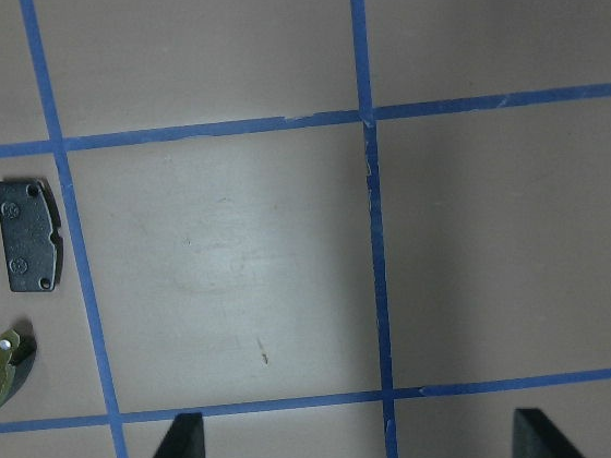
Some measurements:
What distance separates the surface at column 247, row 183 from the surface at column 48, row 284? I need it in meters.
around 0.181 m
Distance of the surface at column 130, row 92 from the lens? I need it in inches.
around 15.2 in
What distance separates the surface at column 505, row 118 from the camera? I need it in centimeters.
around 38.5 cm
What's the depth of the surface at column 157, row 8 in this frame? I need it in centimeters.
around 37.3 cm
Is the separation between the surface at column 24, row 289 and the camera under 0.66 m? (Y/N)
Y
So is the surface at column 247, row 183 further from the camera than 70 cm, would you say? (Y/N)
N
